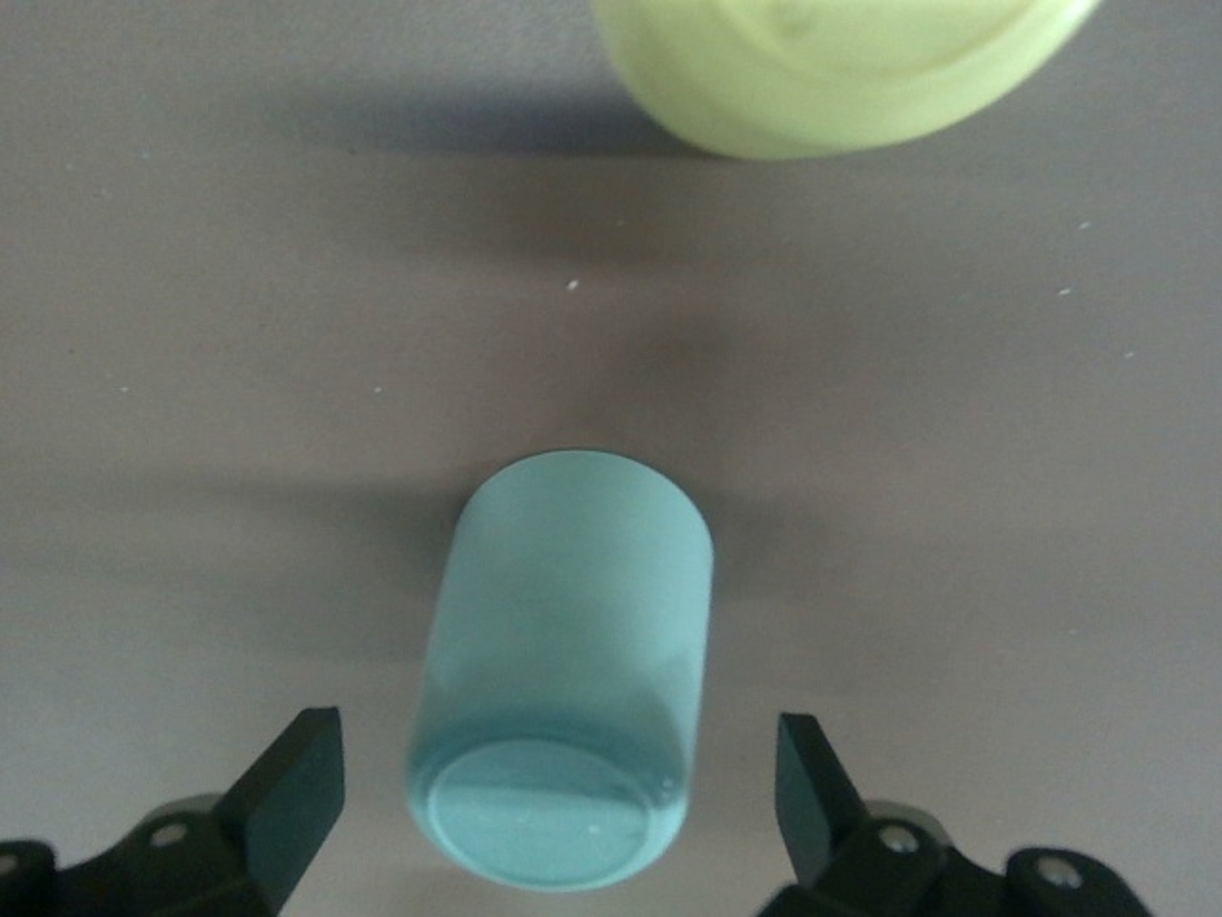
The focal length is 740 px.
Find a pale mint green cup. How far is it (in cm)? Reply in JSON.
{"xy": [554, 736], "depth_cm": 13.1}
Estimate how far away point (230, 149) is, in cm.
16.4
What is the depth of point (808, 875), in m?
0.121
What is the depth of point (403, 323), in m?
0.182
